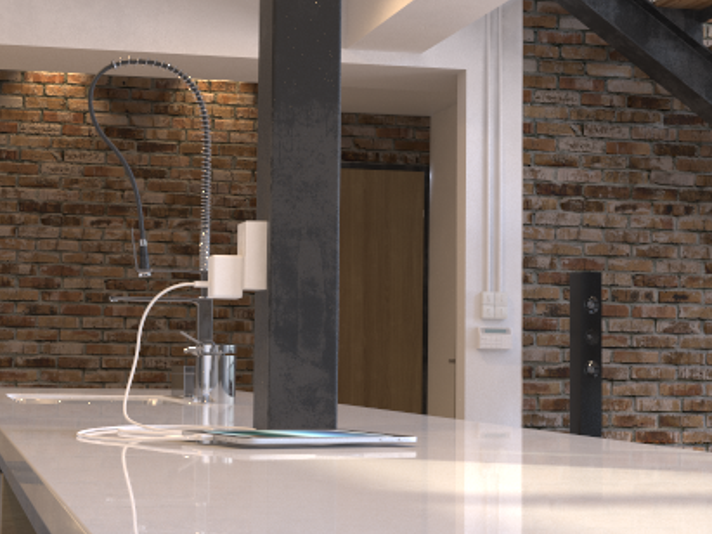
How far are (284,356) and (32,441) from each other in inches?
16.9

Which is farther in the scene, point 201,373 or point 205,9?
point 205,9

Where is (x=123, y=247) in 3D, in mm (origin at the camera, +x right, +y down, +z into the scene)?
(-1292, -111, 8479)

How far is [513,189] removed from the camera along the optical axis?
7.23 metres

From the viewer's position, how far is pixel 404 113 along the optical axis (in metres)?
8.90

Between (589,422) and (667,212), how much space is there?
1.20 m

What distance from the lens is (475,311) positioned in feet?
23.4

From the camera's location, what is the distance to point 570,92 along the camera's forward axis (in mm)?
7326

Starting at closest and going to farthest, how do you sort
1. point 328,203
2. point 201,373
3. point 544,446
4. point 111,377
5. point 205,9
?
point 544,446, point 328,203, point 201,373, point 205,9, point 111,377

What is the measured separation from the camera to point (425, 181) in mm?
8969

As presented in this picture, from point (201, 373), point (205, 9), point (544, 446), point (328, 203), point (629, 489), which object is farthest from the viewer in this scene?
point (205, 9)

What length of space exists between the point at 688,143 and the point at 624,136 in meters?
0.33

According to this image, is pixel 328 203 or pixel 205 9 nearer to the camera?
pixel 328 203

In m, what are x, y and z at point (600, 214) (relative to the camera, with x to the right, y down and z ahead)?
(1.14, -0.25, 7.33)

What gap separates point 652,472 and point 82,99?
23.8 feet

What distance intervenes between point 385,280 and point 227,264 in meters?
6.72

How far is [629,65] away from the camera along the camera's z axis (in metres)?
7.42

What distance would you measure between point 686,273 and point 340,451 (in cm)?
591

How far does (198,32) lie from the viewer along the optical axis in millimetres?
6867

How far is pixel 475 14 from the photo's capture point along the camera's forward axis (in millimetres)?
6332

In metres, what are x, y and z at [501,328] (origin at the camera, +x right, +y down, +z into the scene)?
(0.66, 0.28, 7.14)

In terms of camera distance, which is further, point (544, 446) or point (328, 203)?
point (328, 203)

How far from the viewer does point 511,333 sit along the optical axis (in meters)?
7.15
